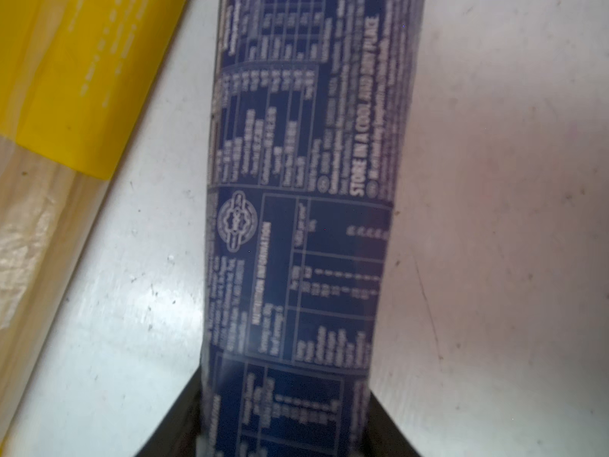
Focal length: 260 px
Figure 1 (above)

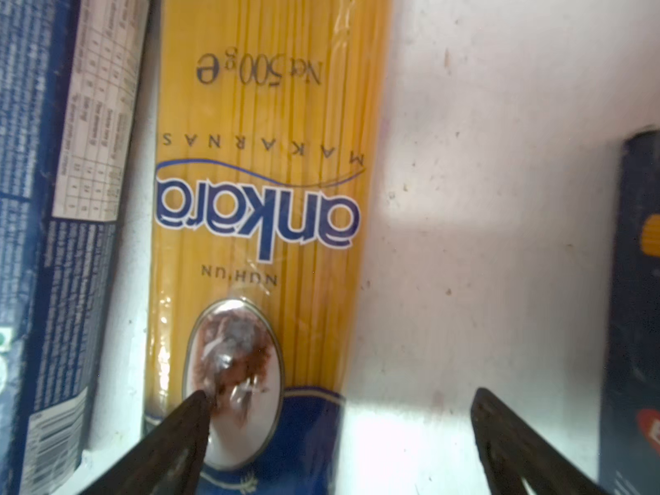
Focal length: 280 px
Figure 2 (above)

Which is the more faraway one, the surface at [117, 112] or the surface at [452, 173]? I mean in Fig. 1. the surface at [452, 173]
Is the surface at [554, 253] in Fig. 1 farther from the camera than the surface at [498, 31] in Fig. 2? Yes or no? yes
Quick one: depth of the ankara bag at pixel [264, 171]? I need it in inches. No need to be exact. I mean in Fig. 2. 4 inches
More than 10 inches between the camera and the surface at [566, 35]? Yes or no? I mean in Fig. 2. no
